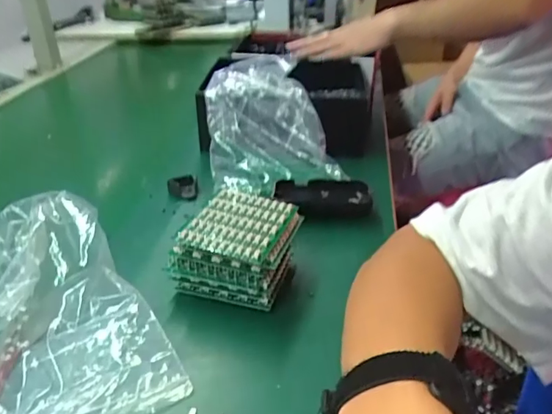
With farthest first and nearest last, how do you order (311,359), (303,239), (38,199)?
(303,239), (38,199), (311,359)

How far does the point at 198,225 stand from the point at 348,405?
0.783ft

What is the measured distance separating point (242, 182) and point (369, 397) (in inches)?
15.97

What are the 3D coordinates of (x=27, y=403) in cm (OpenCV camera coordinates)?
(-17.1, 13.5, 33.7)

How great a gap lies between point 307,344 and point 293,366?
0.029 meters

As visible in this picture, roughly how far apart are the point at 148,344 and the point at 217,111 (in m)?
0.365

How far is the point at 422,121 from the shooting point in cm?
126.8

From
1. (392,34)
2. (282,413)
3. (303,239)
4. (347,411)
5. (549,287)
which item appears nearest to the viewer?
(347,411)

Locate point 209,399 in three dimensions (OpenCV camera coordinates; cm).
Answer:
(-4.8, 13.7, 35.0)

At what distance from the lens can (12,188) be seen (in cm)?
115.8

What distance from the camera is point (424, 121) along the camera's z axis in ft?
4.141

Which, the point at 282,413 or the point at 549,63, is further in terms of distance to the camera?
the point at 549,63

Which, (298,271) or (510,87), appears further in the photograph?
(510,87)

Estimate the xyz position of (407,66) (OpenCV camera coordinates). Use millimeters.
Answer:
(504, -539, 1882)

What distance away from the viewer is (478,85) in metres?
1.213

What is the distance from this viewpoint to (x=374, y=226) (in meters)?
0.530

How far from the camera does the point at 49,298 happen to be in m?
0.431

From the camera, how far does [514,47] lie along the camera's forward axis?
1.151 m

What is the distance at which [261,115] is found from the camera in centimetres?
65.3

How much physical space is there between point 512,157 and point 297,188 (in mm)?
783

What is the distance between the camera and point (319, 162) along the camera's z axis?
613mm

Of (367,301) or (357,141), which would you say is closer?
(367,301)

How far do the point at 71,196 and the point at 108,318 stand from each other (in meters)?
0.142
